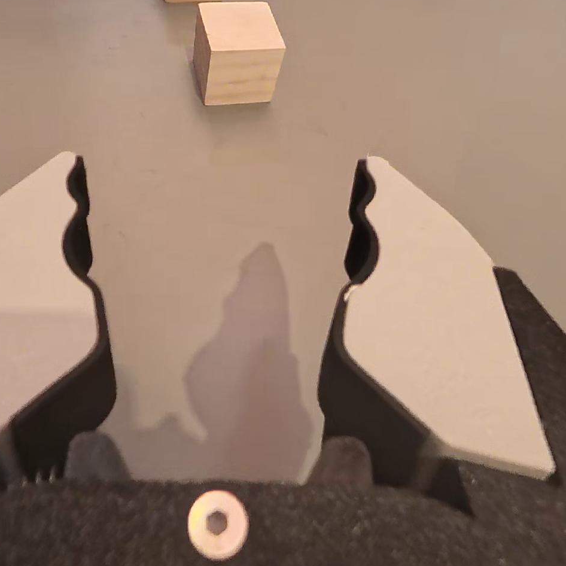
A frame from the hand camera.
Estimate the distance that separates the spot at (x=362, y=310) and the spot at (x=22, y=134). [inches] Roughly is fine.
8 inches
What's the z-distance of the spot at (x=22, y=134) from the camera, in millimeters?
215 millimeters
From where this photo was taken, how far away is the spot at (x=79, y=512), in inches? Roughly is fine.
2 inches
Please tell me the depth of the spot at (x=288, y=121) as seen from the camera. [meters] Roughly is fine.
0.26 meters
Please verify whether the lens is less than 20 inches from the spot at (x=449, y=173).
yep
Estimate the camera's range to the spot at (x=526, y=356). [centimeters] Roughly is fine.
8 centimeters
